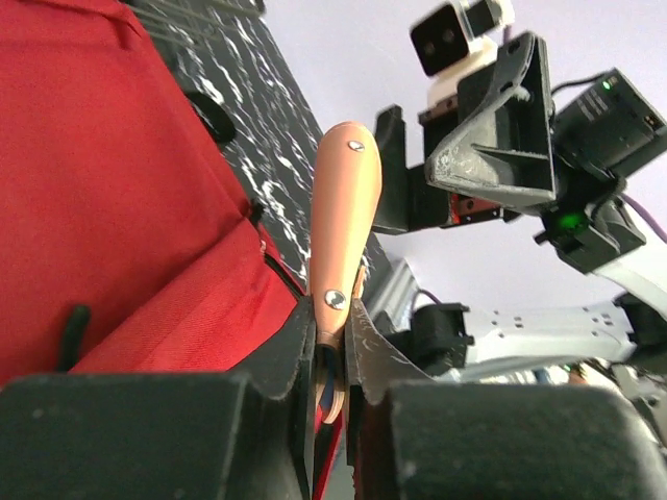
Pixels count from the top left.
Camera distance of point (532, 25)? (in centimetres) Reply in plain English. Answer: The estimated depth of point (532, 25) from the camera is 63.8 centimetres.
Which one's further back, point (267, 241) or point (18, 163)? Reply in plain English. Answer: From the camera's viewpoint, the farther of point (267, 241) and point (18, 163) is point (267, 241).
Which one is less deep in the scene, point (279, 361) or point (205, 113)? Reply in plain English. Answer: Of point (279, 361) and point (205, 113), the lower depth value goes to point (279, 361).
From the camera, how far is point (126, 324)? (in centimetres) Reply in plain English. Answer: Point (126, 324) is at a depth of 20.5 centimetres.
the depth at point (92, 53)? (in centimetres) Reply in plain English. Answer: The camera sees point (92, 53) at a depth of 25.3 centimetres.
